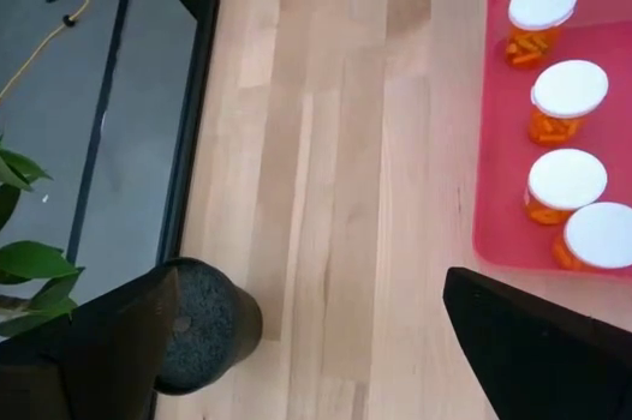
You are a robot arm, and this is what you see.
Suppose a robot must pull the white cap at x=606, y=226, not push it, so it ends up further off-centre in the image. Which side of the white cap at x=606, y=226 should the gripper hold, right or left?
right
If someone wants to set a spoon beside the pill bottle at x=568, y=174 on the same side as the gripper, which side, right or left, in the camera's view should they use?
left
